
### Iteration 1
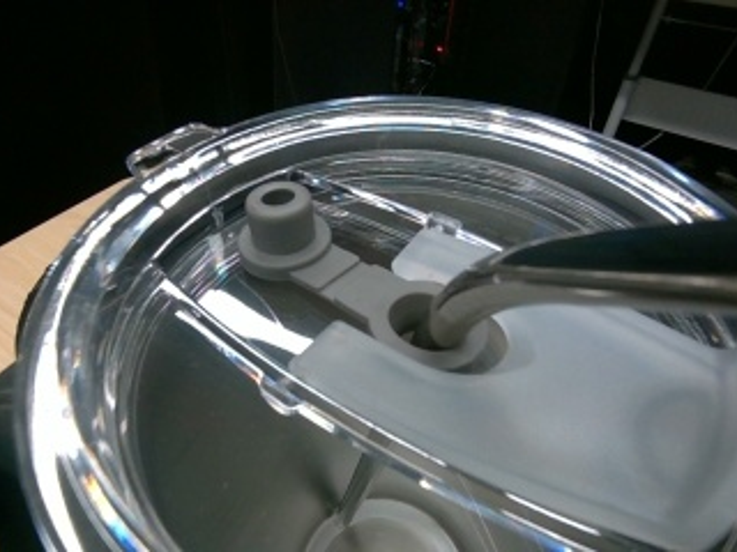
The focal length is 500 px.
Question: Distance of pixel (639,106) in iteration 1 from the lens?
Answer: 1.71 m

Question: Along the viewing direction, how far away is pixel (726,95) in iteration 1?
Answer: 1.68 m


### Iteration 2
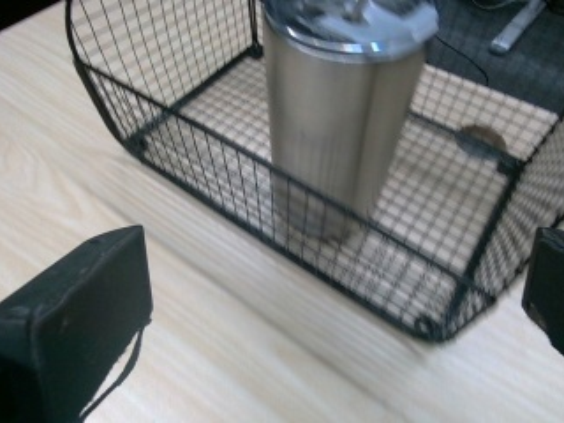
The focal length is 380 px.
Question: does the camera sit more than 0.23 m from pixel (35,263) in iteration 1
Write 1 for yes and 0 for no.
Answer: 1

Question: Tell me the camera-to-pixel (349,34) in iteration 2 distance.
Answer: 0.19 m

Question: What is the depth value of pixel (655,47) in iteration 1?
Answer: 1.66 m

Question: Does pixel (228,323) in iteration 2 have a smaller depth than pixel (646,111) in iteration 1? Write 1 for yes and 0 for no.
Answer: 1

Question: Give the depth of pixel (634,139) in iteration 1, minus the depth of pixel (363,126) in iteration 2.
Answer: 1.65 m

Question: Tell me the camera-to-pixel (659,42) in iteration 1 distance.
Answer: 1.65 m

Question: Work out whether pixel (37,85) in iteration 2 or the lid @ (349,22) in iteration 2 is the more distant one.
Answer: pixel (37,85) in iteration 2

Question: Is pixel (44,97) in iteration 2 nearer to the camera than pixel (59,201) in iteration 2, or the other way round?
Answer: pixel (59,201) in iteration 2

